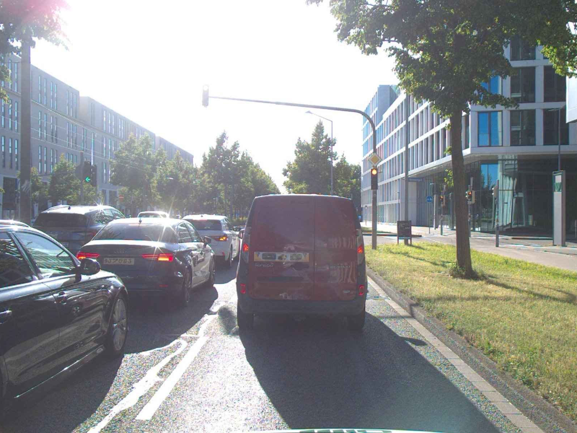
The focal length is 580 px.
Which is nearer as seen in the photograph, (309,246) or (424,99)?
(309,246)

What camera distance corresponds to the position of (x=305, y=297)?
7.45 m

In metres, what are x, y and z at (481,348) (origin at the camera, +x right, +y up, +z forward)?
(2.13, -1.38, 6.33)

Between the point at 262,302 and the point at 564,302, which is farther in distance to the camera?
the point at 564,302

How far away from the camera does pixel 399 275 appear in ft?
43.6

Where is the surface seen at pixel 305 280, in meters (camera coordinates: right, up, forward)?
(0.22, -0.79, 7.48)

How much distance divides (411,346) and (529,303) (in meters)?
3.46

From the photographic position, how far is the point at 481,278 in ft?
43.3

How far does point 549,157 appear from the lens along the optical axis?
169ft

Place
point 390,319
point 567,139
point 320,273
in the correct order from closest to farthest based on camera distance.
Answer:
1. point 320,273
2. point 390,319
3. point 567,139

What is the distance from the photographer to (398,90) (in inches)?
609

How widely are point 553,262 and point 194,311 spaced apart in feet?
53.8

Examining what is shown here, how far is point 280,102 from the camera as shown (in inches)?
926

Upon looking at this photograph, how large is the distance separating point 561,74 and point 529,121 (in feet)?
119

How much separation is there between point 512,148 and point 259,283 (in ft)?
149

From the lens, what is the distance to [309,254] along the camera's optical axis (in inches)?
293

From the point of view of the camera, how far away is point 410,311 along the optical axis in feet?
31.5

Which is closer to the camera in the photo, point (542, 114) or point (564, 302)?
point (564, 302)

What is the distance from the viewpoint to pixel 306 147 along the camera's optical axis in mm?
67926

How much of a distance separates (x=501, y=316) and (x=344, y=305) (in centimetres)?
235

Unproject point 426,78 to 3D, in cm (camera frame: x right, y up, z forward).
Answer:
(314, 300, 1311)

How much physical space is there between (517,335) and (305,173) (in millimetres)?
59305

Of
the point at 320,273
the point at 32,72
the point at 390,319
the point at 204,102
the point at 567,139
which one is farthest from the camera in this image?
the point at 567,139
